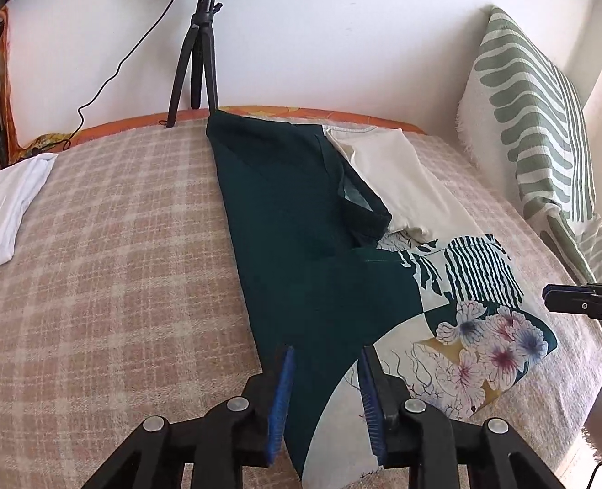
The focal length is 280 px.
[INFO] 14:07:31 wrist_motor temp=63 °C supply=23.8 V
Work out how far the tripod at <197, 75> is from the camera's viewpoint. 0.375 m
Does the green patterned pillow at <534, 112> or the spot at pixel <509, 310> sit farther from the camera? the green patterned pillow at <534, 112>
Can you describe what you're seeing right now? I see a dark green garment with floral and striped patches lying on a plaid-covered bed, with a patterned pillow to the right, a tripod at the back and gripper fingers in the foreground.
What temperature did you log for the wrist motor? 63 °C
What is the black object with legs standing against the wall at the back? It looks like a tripod.
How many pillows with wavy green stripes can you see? I can see one pillow with wavy green stripes.
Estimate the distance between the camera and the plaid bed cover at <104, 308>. 0.157 m
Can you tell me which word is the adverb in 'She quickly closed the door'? Quickly
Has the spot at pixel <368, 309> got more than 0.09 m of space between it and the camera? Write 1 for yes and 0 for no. 1
